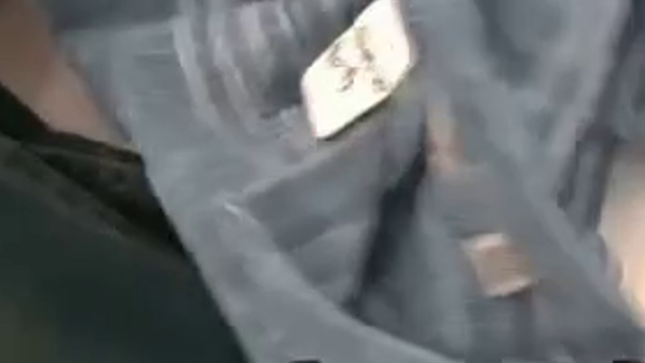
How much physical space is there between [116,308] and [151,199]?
1.73 inches

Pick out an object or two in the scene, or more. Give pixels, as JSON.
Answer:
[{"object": "small white label", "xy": [354, 65]}]

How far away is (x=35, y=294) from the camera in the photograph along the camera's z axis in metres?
0.289

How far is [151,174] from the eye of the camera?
292 millimetres

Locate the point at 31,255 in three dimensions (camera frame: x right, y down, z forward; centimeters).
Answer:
(-10.8, 2.9, 29.1)

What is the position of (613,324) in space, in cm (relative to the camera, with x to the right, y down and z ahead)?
(9.2, 4.5, 22.4)

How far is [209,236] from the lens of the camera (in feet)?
0.854

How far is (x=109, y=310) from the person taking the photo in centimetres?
28.5

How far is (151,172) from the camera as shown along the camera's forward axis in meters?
0.293

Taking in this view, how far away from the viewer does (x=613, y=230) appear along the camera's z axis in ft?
1.291

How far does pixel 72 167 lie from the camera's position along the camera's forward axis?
30.5 cm

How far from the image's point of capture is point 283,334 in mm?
245
